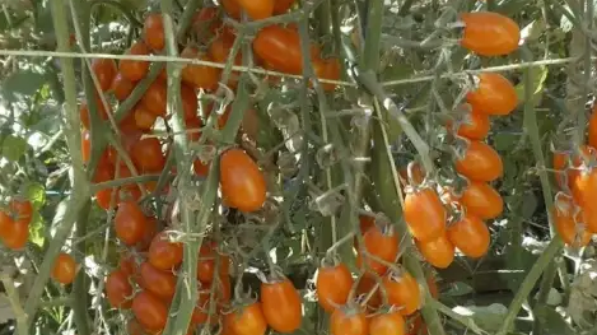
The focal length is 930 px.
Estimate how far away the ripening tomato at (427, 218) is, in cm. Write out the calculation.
Edge pixels: (424, 188), (424, 242)
Real span ≈ 4.2 cm
Span in the image = 242 − 188 = 54 px
Distance = focal length × real span ÷ span in the image = 930 × 4.2 ÷ 54 = 72.3 cm
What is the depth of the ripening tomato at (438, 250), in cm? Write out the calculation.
Edge pixels: (432, 239), (445, 269)
Real span ≈ 2.6 cm
Span in the image = √((445 − 432)² + (269 − 239)²) = 33 px
Distance = focal length × real span ÷ span in the image = 930 × 2.6 ÷ 33 = 73.3 cm
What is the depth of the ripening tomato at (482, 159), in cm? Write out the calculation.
Edge pixels: (455, 162), (502, 162)
Real span ≈ 3.6 cm
Span in the image = 502 − 455 = 47 px
Distance = focal length × real span ÷ span in the image = 930 × 3.6 ÷ 47 = 71.2 cm
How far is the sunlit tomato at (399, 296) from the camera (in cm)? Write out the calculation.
Edge pixels: (404, 271), (404, 315)
Real span ≈ 3.7 cm
Span in the image = 315 − 271 = 44 px
Distance = focal length × real span ÷ span in the image = 930 × 3.7 ÷ 44 = 78.2 cm
